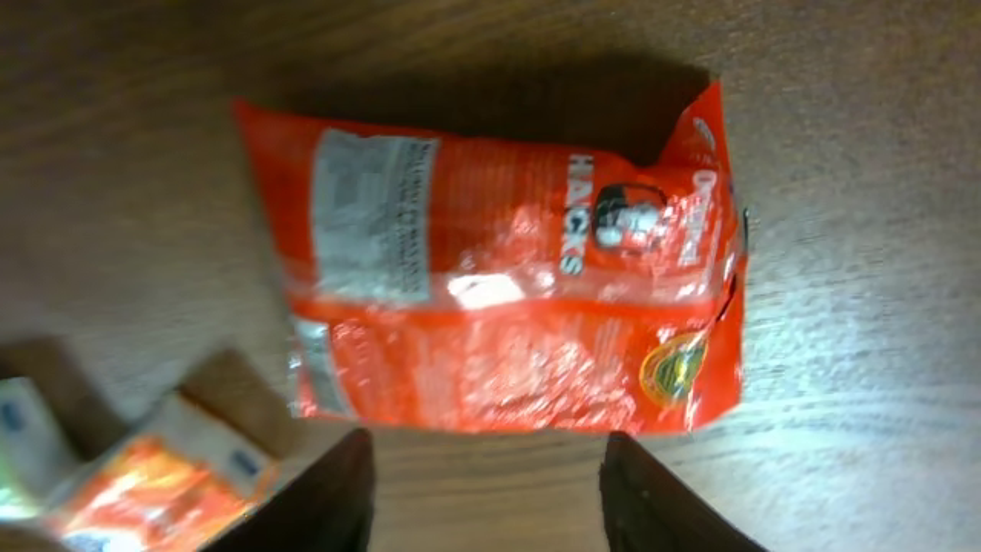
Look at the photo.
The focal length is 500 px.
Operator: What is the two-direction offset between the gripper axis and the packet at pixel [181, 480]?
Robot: 11.3 centimetres to the left, 7.4 centimetres down
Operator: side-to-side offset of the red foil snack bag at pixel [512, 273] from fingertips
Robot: 0.7 centimetres to the right
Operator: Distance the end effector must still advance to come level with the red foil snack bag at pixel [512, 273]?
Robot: 4.5 centimetres
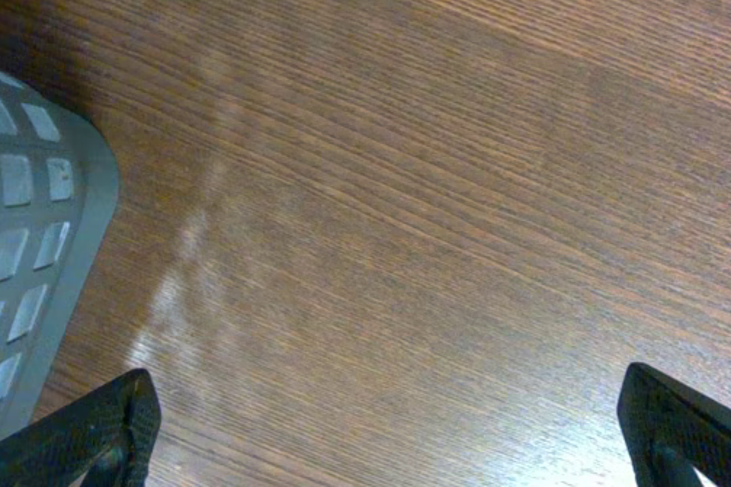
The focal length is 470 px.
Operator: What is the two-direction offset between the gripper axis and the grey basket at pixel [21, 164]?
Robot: 14.0 centimetres to the left, 1.5 centimetres up
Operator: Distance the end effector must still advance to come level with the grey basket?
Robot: 9.8 centimetres
